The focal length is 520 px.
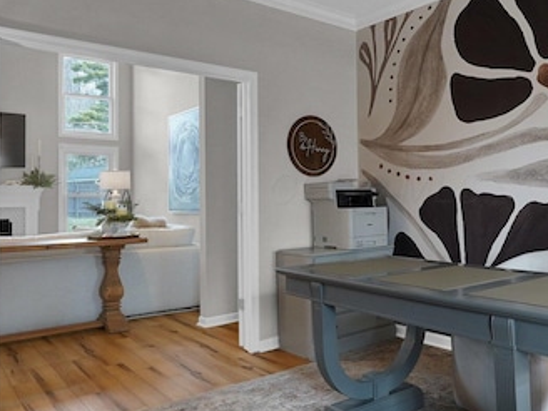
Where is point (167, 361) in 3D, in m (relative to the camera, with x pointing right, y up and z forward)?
(-0.66, -1.02, 3.65)

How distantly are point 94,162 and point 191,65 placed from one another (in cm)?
599

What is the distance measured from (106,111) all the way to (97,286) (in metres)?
5.08

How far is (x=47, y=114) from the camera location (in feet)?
28.3

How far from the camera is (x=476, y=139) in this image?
325 cm

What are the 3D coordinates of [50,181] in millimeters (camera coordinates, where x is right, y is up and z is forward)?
(-3154, 375, 8339)

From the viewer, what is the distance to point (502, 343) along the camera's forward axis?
153 centimetres

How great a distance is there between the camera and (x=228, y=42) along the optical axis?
3638 millimetres

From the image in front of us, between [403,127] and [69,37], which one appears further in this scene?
[403,127]

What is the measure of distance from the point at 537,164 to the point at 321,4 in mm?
2056

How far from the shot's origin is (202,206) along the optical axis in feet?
14.9

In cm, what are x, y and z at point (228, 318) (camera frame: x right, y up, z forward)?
(-35, -96, 461)

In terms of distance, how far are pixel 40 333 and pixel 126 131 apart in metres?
5.19

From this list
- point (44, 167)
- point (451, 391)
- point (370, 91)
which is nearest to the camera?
point (451, 391)

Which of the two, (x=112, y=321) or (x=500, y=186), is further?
(x=112, y=321)

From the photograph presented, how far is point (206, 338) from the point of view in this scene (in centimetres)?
416

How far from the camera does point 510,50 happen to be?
300 centimetres

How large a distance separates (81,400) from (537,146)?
9.68ft

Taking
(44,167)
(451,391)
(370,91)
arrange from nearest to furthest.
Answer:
(451,391) → (370,91) → (44,167)

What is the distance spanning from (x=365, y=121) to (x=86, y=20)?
2074 millimetres

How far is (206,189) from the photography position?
452 cm

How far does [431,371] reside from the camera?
10.0 ft
